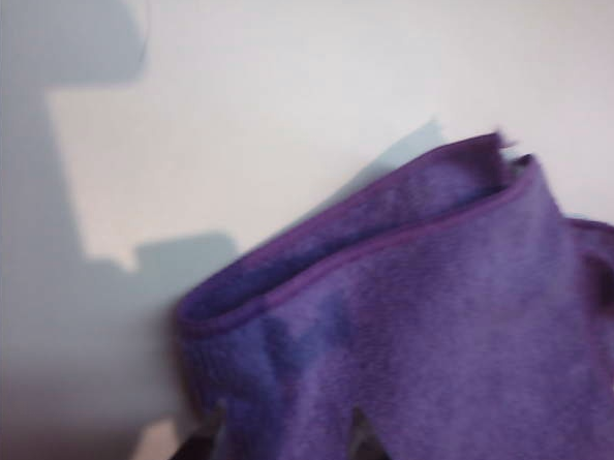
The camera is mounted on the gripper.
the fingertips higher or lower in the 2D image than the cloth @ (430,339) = Lower.
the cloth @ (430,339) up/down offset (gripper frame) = 3.3 centimetres down.
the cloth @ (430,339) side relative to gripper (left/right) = Right.
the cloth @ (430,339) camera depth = 16.6 centimetres.
